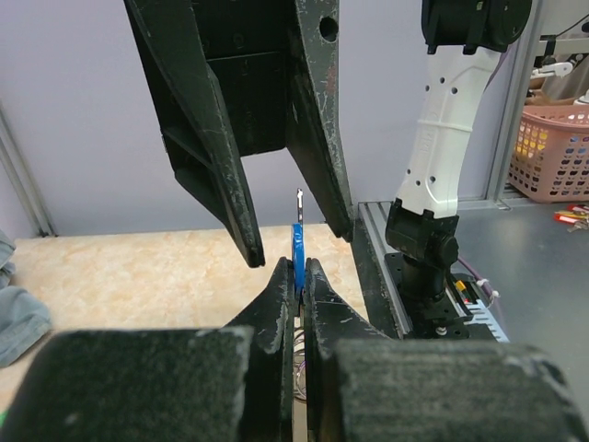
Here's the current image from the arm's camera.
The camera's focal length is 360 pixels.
Say the depth of the spot at pixel [80, 232]. (in centimetres) 84.9 cm.
How far apart are the spot at pixel [201, 283] and the spot at pixel [80, 232] in real space, point to point (centimetres)? 44.0 cm.
What is the depth value of the spot at pixel [156, 226] (centimetres)? 84.3 cm.
